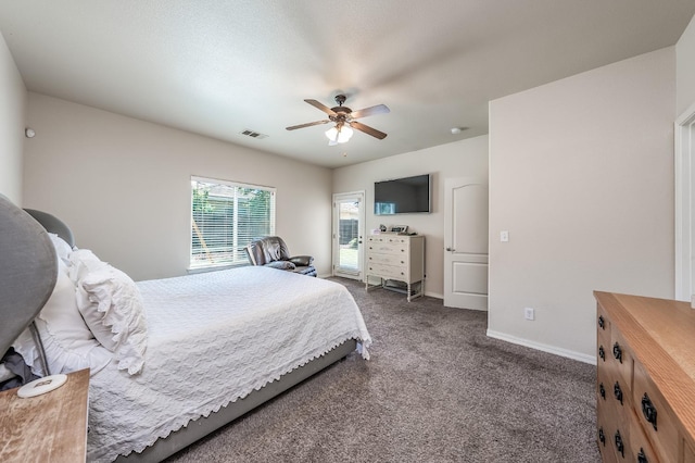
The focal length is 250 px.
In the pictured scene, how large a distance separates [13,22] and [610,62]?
463 centimetres

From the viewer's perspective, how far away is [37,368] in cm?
102

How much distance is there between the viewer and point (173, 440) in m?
1.35

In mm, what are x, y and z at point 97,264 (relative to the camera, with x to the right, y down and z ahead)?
(-1582, 209, 1610)

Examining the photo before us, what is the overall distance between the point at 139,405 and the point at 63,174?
10.4 feet

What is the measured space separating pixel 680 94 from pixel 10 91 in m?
5.32

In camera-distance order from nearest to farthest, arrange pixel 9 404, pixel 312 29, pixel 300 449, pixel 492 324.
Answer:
pixel 9 404, pixel 300 449, pixel 312 29, pixel 492 324

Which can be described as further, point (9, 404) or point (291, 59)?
point (291, 59)

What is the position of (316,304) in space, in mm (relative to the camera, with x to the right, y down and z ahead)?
(-254, 601, 2088)

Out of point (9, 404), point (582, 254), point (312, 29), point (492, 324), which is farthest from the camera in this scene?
point (492, 324)

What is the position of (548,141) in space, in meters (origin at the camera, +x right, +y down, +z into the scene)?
(1.98, -0.88, 2.51)

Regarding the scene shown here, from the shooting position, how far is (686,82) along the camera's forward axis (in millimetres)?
1846

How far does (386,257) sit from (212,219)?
3.05m

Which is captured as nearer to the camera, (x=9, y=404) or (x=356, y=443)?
(x=9, y=404)

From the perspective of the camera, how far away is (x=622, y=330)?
3.15ft

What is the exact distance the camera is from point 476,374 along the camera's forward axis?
84.8 inches

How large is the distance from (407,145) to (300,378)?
388 cm

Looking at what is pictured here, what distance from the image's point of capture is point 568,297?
7.94 ft

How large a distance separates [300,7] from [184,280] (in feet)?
8.64

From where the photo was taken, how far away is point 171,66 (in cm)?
226

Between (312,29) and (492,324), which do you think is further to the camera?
(492,324)

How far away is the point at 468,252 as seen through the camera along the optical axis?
3.83 metres

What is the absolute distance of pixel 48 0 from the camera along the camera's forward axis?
1613 millimetres
